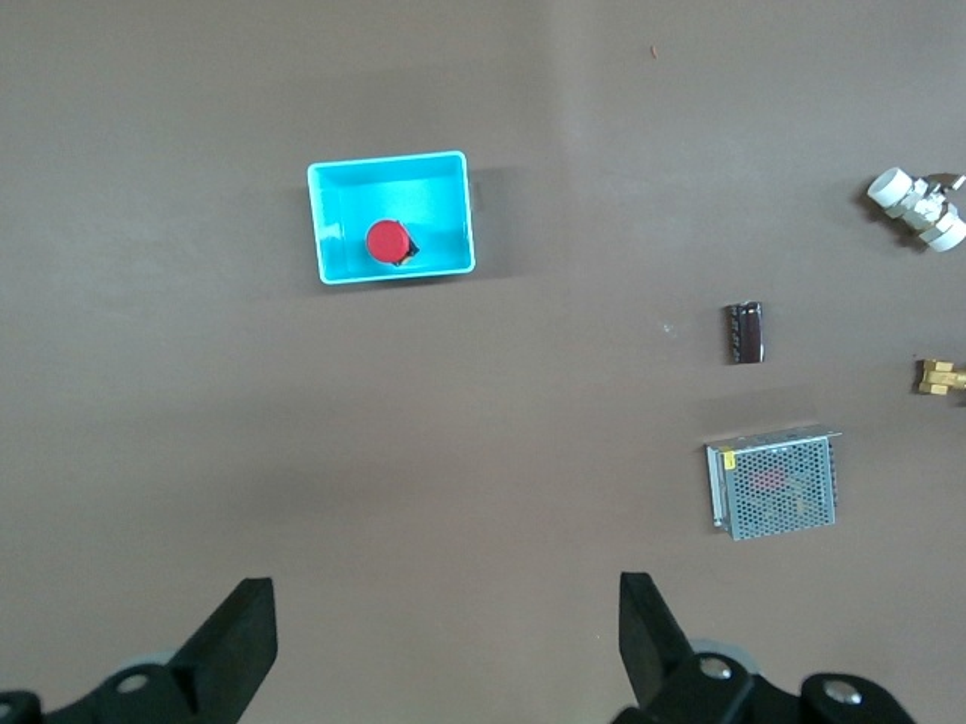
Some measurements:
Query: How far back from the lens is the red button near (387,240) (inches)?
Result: 20.7 inches
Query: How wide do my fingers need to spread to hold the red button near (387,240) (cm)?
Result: 3.9 centimeters
